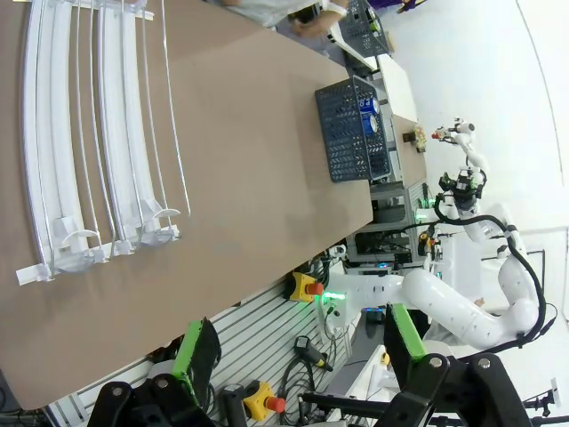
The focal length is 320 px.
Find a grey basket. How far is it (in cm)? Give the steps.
Pixel: (358, 156)
Endpoints: (344, 81), (362, 179)
Apparent span = √((362 − 344)² + (179 − 81)²) = 100 px
Actual span ≈ 27.6 cm
Depth = focal length × actual span / apparent span = 320 × 27.6 / 100 = 88.3 cm
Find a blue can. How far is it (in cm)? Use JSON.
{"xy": [370, 104], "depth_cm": 94.3}
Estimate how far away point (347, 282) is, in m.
1.06
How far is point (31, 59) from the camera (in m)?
0.27
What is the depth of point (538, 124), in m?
2.65
